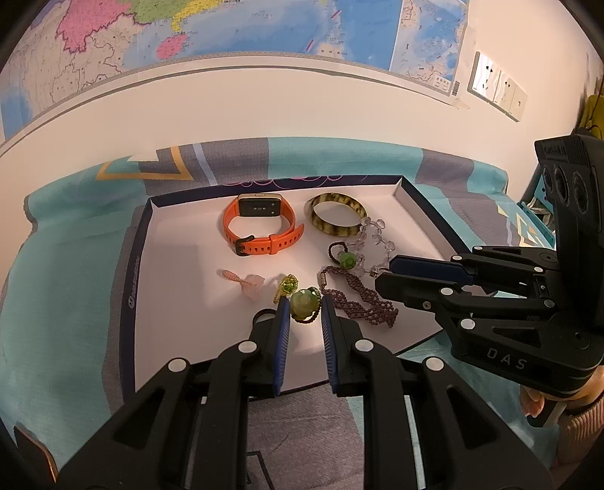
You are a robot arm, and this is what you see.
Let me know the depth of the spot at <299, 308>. 12.5 cm, roughly.
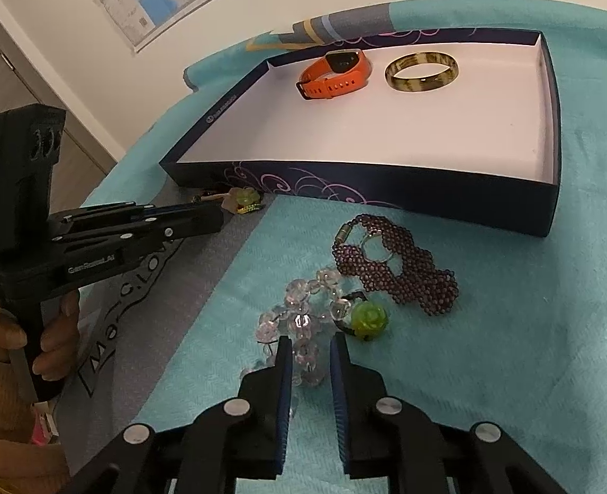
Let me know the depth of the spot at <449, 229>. 14.0 cm, roughly.
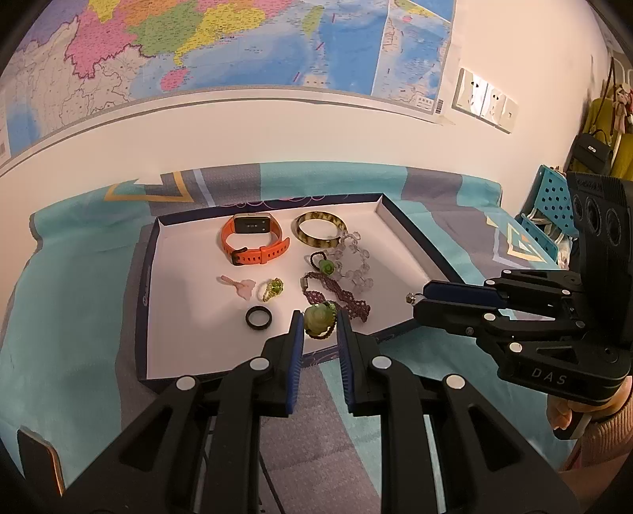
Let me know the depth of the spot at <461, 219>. 37.5 cm, roughly.
